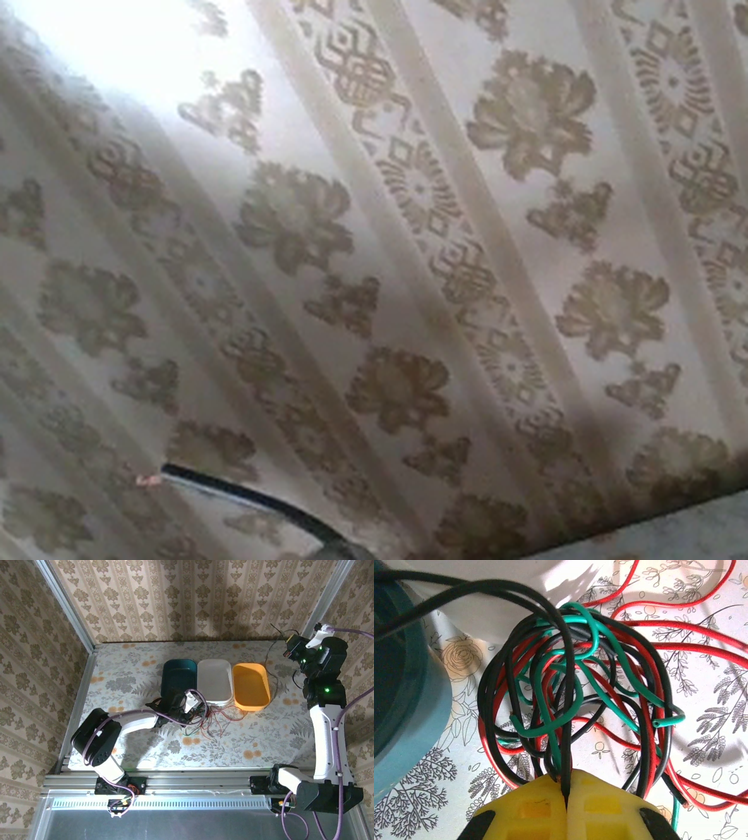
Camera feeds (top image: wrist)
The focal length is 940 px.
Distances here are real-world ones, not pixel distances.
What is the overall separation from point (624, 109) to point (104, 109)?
0.27m

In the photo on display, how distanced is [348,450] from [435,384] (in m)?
0.08

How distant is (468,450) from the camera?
61.3 centimetres

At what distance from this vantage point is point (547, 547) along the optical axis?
0.66 m

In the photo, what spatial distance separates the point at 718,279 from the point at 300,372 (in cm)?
25.6

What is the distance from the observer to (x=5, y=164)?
51.8 centimetres

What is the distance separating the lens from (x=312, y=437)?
24.10 inches

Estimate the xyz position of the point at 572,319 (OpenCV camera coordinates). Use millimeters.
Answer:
(118, 24, 556)

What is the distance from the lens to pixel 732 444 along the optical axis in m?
0.60

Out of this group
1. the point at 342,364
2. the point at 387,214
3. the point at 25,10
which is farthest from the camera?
the point at 342,364

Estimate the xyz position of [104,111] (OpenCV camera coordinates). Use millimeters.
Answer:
(-140, -87, 499)

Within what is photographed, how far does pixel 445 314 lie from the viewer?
0.56m

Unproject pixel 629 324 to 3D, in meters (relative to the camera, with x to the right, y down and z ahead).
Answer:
(0.153, 0.027, 0.555)

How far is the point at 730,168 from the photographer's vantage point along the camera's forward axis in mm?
501

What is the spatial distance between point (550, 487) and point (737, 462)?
125 mm

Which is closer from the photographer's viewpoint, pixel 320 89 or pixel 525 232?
pixel 320 89

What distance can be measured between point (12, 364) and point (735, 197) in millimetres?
442

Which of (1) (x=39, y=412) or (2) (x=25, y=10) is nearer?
(2) (x=25, y=10)

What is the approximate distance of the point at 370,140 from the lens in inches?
19.77

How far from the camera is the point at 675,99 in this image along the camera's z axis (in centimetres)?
48.3

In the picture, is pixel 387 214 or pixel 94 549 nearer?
pixel 387 214

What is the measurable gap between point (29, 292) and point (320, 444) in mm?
203

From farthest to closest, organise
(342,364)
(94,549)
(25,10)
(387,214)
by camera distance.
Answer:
(94,549), (342,364), (387,214), (25,10)
